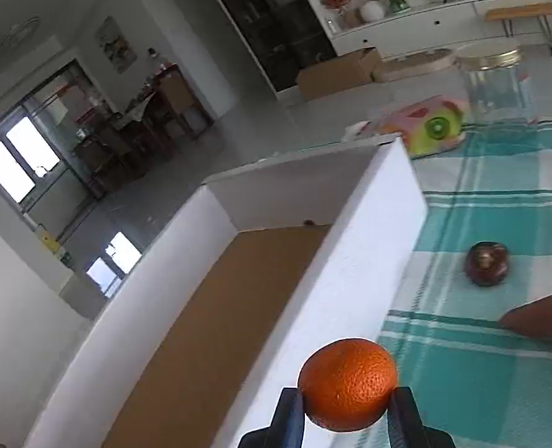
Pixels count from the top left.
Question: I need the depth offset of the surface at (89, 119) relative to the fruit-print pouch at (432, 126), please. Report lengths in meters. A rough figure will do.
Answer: 4.4

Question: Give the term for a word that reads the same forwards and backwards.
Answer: A palindrome

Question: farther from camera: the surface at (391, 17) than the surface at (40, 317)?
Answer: Yep.

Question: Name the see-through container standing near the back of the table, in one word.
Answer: Jar

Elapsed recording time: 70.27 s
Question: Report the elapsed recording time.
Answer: The elapsed recording time is 70.27 s.

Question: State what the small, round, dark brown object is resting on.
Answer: It is resting on the teal striped cloth.

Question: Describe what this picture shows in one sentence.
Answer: A gripper holds a shiny orange-red fruit or vegetable beside an open white box on a table with a teal striped cloth, with a tilted view of a room behind.

